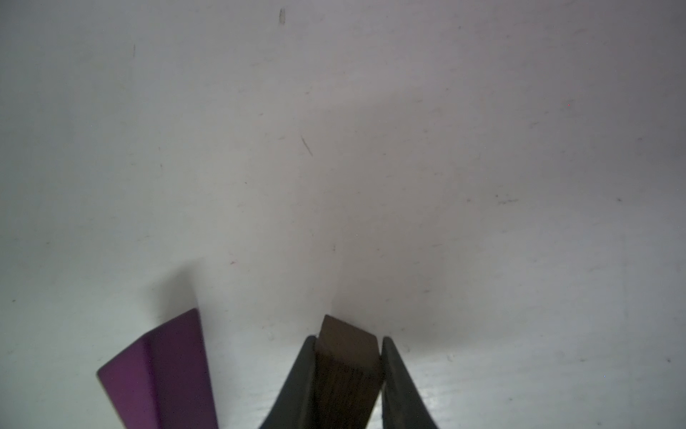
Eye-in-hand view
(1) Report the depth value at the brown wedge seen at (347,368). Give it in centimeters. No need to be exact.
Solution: ~8 centimeters.
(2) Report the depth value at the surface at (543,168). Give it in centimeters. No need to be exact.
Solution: ~11 centimeters.
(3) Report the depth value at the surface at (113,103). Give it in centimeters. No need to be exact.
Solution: ~13 centimeters.
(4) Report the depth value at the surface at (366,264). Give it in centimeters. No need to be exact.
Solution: ~12 centimeters.
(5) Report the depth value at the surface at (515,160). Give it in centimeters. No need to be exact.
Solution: ~11 centimeters.
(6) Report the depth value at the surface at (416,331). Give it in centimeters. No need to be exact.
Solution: ~11 centimeters.
